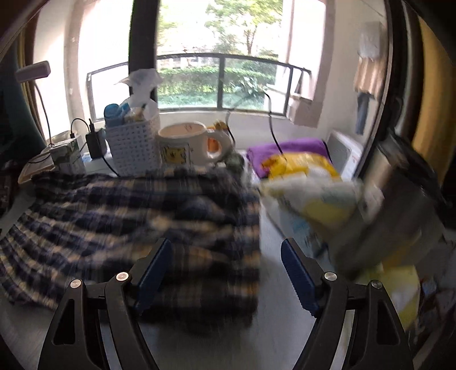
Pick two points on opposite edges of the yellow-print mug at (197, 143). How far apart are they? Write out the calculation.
True size ≈ 14.2 cm
Opposite edges: (158, 143), (232, 143)
Size in pixels = 232 − 158 = 74 px
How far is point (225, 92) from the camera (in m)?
1.626
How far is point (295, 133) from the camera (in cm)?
181.6
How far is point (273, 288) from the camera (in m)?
0.173
